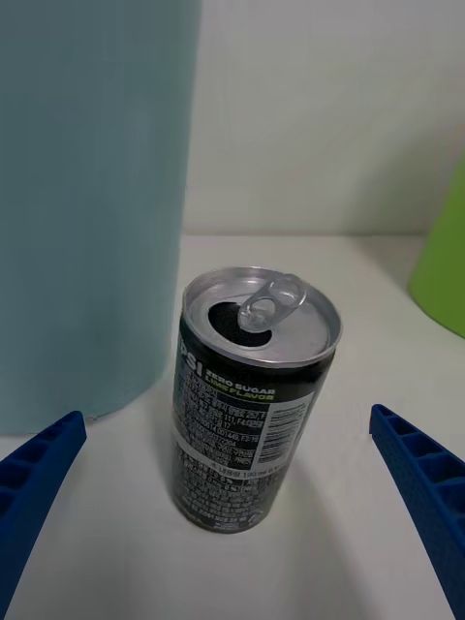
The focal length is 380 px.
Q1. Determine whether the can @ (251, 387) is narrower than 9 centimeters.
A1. Yes.

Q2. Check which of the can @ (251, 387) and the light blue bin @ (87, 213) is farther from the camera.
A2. light blue bin

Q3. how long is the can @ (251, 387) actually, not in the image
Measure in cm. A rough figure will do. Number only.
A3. 11

